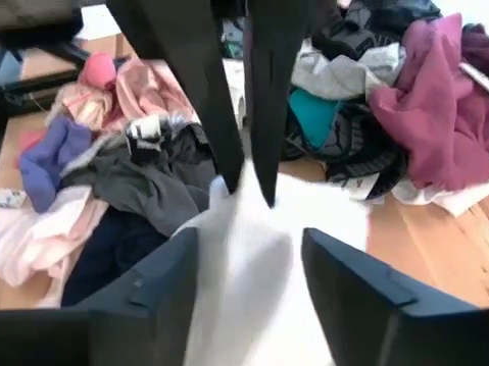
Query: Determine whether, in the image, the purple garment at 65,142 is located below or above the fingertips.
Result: In the image, the purple garment at 65,142 is above the fingertips.
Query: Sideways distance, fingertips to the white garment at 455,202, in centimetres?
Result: 24.9 cm right or so.
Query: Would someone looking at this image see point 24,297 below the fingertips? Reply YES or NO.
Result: YES.
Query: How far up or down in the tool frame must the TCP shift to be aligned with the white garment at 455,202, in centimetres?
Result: In the gripper's own frame, the vertical correction needed to align with the white garment at 455,202 is 9.4 cm down.
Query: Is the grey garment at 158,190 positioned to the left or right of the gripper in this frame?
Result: Hmm, left.
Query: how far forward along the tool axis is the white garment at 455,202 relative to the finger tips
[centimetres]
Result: Approximately 24.2 cm.
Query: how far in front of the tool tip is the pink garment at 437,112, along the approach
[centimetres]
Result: The pink garment at 437,112 is 23.7 cm ahead.
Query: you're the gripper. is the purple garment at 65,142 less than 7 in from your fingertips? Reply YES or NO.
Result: NO
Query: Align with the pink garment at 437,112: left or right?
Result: From what I can see, right.
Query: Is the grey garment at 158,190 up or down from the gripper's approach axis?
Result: For pointing at the grey garment at 158,190, the required vertical shift in the gripper frame is down.
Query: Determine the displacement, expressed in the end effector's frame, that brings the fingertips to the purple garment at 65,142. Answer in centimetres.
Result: Shift 23.0 cm left, 5.1 cm down and 34.7 cm forward.
